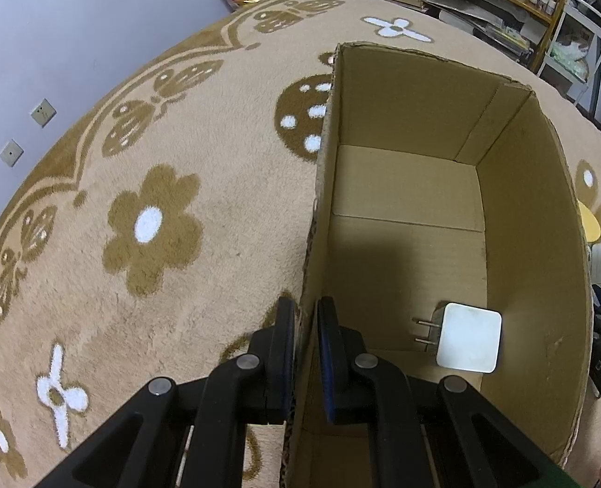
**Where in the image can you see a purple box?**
I don't see a purple box.

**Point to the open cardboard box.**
538,225

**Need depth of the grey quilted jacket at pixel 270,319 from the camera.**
I can't find the grey quilted jacket in this picture.

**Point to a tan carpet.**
198,160

